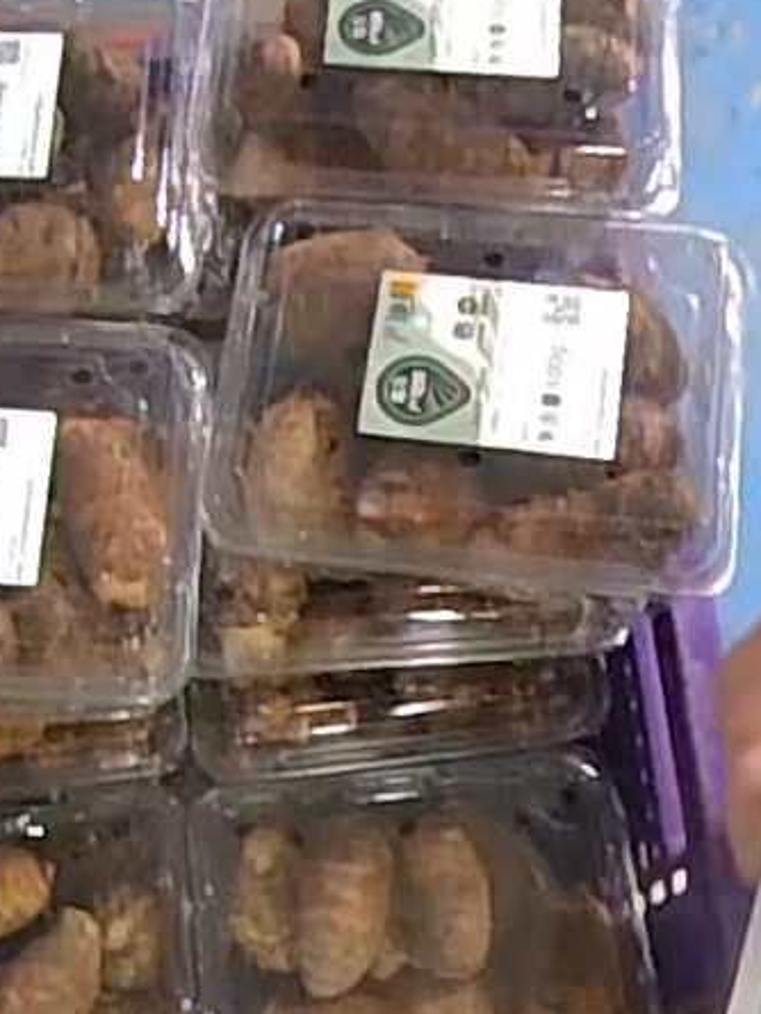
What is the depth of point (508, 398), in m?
0.443
